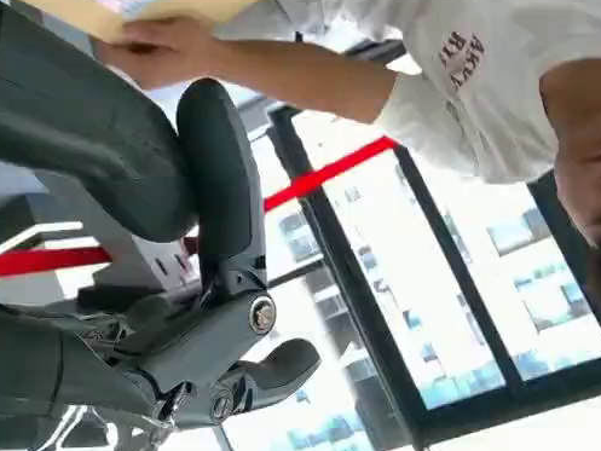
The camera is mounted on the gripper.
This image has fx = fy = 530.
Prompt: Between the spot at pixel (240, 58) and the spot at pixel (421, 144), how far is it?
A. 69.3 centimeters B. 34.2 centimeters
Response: B.

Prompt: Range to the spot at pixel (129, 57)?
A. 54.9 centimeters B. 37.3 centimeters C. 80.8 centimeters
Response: A.

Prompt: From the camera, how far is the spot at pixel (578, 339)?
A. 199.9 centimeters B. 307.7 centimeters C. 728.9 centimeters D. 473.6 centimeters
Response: B.

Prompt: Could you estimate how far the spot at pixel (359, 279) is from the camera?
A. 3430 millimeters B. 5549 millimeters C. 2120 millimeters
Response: A.

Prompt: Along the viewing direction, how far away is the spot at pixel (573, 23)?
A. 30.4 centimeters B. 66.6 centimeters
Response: B.

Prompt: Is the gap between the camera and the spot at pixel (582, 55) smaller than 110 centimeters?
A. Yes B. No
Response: A.

